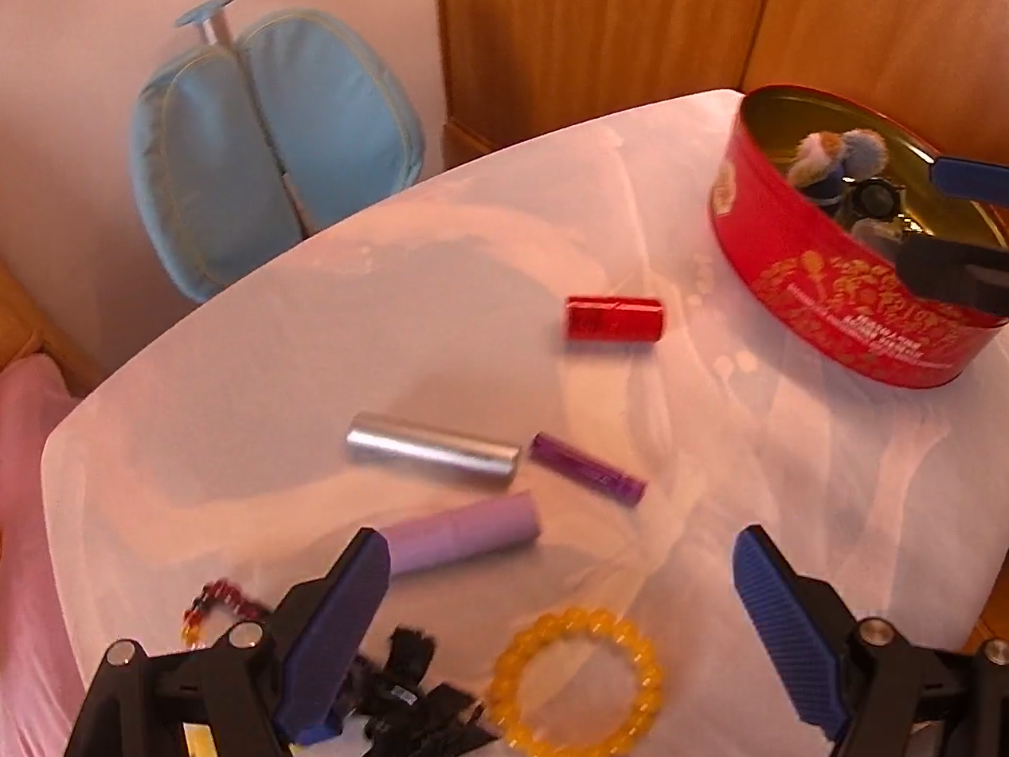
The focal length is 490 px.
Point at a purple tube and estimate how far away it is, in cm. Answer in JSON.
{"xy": [469, 533], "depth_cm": 20.1}
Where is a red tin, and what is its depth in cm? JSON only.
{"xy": [827, 290], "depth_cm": 24.7}
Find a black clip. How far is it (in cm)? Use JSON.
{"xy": [413, 728], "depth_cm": 14.7}
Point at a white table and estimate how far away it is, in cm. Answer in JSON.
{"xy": [843, 521], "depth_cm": 22.9}
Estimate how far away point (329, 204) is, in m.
0.65
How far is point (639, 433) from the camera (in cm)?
25.0
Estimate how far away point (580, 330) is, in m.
0.26
